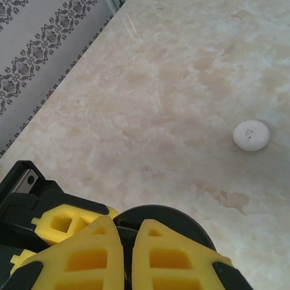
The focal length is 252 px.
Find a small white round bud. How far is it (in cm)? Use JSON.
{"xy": [251, 135], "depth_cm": 36.4}
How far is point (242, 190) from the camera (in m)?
0.35
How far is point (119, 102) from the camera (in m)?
0.54
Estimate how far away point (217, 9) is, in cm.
56.5
